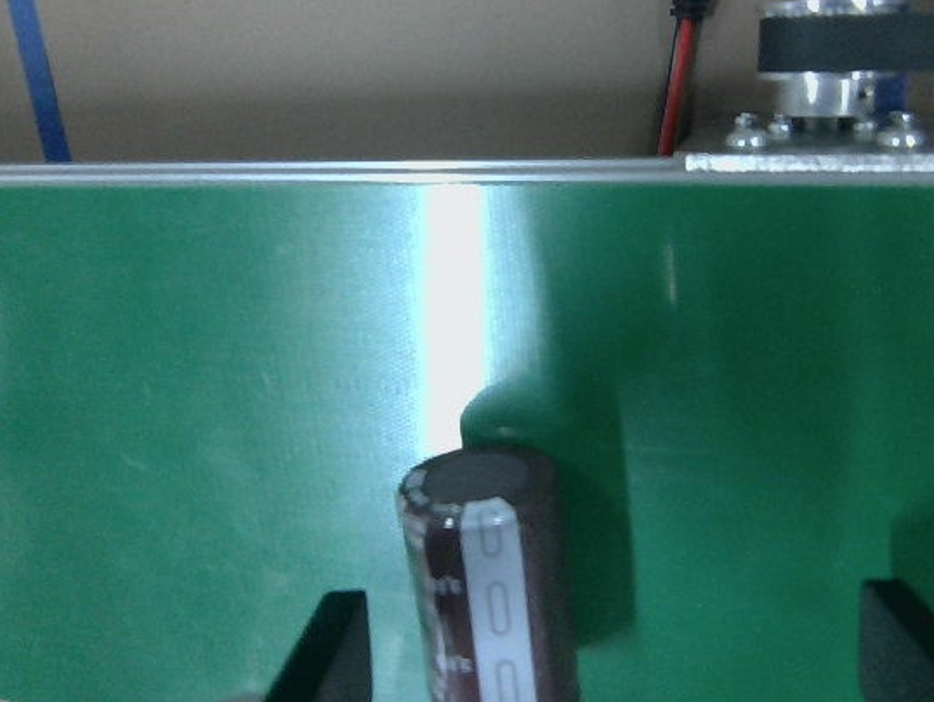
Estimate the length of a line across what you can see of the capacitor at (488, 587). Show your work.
True size ≈ 2.8 cm
Endpoints: (417, 595), (565, 579)
Size in pixels = √((565 − 417)² + (595 − 579)²) = 149 px
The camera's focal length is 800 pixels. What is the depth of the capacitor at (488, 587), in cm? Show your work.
Distance = focal length × true size / size in pixels = 800 × 2.8 / 149 = 15.0 cm
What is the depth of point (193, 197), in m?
0.166
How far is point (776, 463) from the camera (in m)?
0.150
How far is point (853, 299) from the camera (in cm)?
13.7
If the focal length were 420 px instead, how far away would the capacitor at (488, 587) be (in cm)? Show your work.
Distance = focal length × true size / size in pixels = 420 × 2.8 / 149 = 7.9 cm
